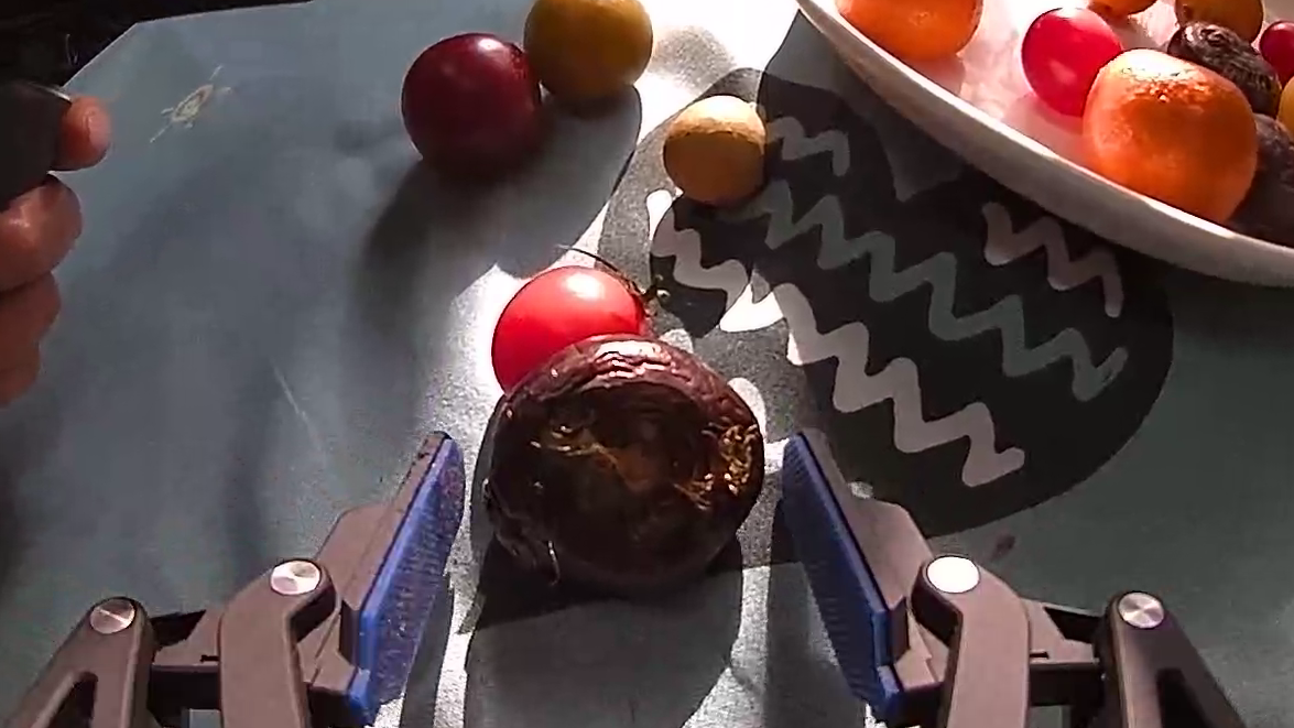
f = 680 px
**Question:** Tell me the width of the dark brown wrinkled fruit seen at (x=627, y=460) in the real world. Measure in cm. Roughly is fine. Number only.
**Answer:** 4

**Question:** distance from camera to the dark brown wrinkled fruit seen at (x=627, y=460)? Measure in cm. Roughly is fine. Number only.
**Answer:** 10

